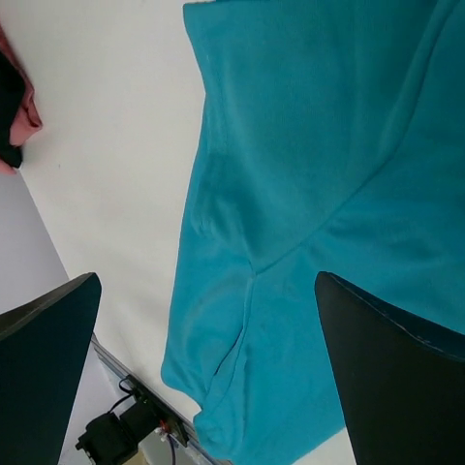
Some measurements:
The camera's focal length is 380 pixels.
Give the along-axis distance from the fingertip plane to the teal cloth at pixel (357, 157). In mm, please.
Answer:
65
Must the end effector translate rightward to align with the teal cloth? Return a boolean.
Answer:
True
